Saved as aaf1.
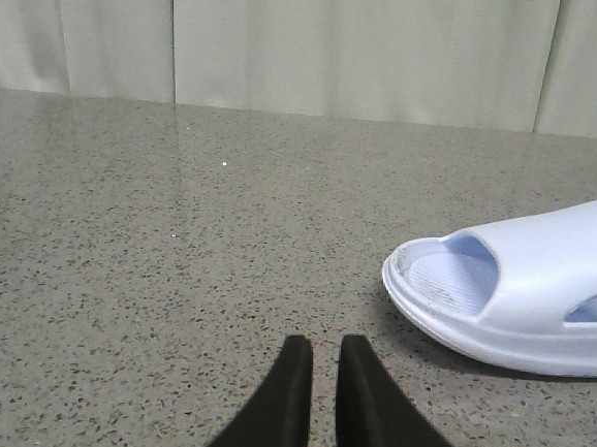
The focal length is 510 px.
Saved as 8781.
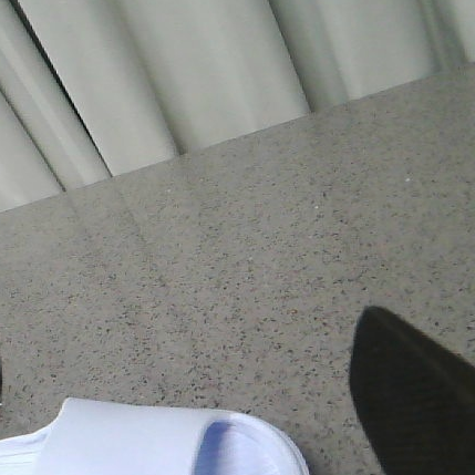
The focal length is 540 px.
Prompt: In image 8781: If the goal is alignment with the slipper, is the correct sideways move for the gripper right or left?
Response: Left.

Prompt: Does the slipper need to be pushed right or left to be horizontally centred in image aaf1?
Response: Left.

